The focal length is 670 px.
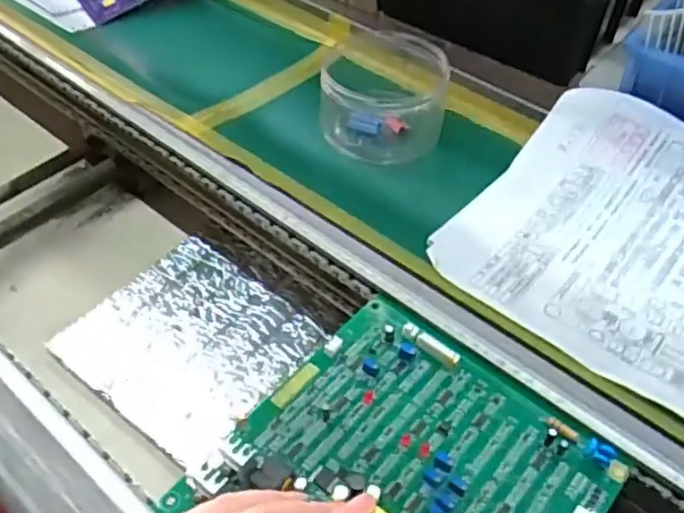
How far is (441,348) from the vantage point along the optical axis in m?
0.408

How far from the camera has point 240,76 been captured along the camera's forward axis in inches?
25.88

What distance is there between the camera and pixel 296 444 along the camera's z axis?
37.1cm

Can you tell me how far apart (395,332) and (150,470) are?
0.183 meters

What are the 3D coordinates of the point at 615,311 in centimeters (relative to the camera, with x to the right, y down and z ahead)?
(16.8, 3.4, 41.2)

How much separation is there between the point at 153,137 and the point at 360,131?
0.551 feet

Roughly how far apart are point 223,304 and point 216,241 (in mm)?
70

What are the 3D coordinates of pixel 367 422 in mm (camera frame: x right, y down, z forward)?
(15, 94, 381)

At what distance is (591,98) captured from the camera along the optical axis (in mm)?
485

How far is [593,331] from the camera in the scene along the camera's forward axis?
0.403 m

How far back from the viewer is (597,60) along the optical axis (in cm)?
55.6

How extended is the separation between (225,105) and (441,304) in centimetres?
25.8

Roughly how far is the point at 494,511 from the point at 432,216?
22.5 cm

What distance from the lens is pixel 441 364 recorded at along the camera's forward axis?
407 mm

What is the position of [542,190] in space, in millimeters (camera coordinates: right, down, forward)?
(143, -47, 476)

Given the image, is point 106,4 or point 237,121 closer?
point 237,121

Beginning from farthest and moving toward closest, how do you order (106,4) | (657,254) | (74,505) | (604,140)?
(106,4), (604,140), (657,254), (74,505)

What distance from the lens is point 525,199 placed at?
1.556 ft

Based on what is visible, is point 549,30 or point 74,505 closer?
point 74,505

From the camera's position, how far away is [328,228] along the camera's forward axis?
465 millimetres

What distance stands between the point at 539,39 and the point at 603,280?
0.228 meters

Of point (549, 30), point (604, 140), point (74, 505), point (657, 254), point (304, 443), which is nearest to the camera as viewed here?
point (74, 505)

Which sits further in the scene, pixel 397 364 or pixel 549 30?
pixel 549 30
